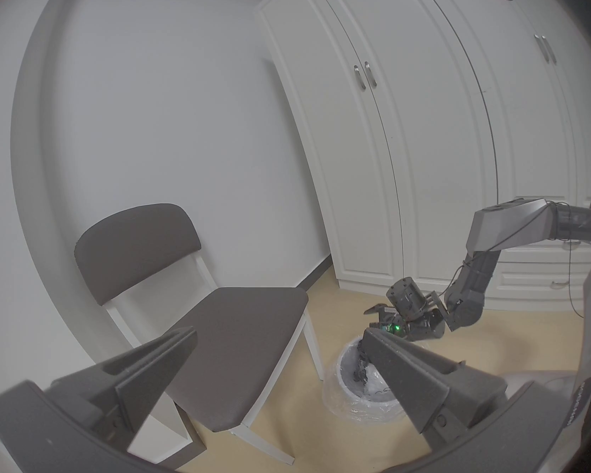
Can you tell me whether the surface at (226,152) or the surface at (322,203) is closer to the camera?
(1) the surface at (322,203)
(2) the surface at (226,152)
2
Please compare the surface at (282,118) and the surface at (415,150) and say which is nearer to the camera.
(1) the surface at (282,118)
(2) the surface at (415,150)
2
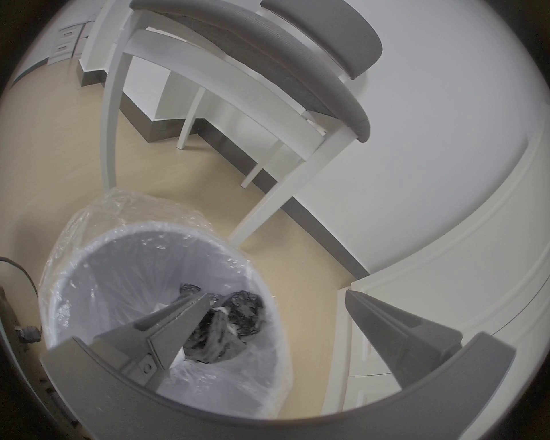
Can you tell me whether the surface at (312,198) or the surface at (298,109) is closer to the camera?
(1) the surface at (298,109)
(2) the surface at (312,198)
1
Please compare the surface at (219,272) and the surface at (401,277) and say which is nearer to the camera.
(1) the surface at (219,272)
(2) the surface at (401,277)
1
